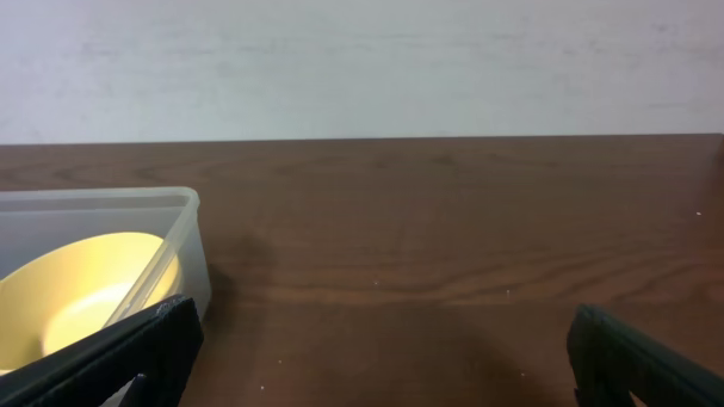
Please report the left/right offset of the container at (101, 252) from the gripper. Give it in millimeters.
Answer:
The lateral move that lines the hand up with the container is 213 mm to the left.
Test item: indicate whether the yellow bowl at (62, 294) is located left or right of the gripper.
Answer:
From the hand's current position, the yellow bowl is to the left.
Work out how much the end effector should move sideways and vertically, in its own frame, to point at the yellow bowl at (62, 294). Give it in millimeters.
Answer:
The in-plane displacement from the gripper axis to the yellow bowl at (62, 294) amounts to 238 mm to the left and 119 mm down.
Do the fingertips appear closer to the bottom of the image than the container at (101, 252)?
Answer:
Yes.
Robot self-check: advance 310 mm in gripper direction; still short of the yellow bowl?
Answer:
No.
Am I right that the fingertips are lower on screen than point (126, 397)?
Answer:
No.
